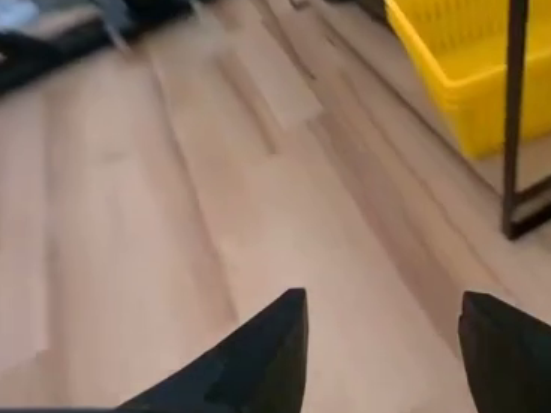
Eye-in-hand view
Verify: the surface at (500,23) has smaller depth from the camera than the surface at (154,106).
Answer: Yep.
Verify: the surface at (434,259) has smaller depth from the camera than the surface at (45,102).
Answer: Yep.
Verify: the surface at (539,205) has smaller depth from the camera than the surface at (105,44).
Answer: Yep.
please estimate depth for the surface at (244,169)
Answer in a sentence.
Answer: The surface at (244,169) appears at a camera distance of 435 millimeters.
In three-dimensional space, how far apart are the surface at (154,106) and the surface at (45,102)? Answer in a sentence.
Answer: The distance from the surface at (154,106) to the surface at (45,102) is 171 millimeters.
